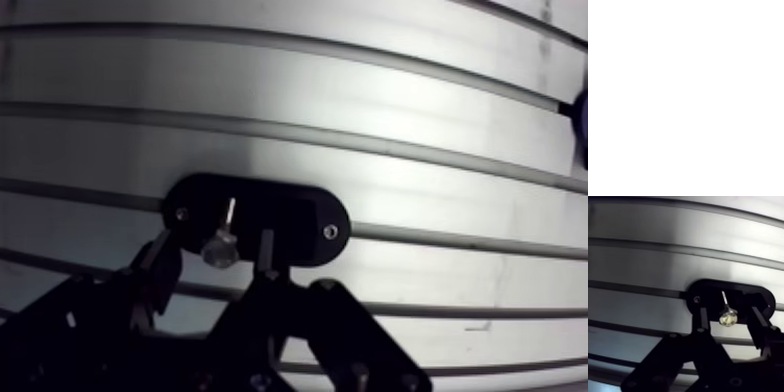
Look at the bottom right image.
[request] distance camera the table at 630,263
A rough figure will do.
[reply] 21 cm from the camera.
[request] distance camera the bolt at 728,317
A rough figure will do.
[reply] 18 cm from the camera.
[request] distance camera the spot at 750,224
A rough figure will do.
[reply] 21 cm from the camera.
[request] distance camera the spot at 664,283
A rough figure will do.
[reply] 22 cm from the camera.
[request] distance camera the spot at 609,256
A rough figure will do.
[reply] 21 cm from the camera.
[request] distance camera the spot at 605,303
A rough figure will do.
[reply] 22 cm from the camera.
